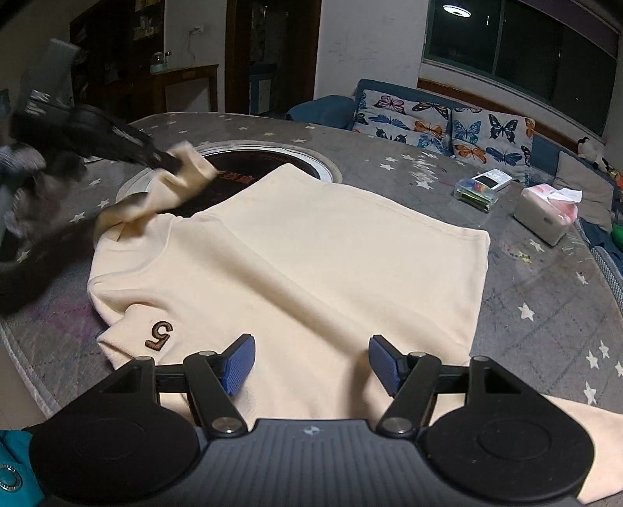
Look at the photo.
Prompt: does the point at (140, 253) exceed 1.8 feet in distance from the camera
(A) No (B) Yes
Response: (A) No

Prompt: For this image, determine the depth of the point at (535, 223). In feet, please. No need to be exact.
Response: 1 foot

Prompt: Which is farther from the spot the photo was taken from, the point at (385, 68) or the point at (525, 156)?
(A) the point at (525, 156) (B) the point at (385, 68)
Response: (B) the point at (385, 68)

